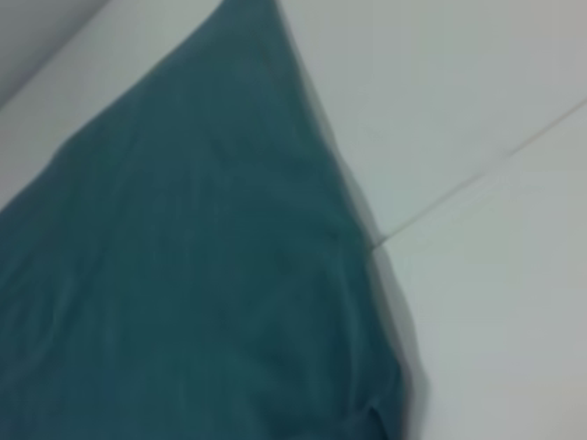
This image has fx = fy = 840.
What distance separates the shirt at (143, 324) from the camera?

Somewhere near 17.3 inches.

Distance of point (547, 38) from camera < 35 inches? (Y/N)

Y

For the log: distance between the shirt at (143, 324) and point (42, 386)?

Somewhere around 3.4 inches.

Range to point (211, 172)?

Around 18.9 inches.

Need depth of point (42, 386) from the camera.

Somewhere near 18.8 inches.

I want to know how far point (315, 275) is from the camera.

About 14.1 inches from the camera.

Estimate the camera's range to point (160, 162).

21.1 inches.

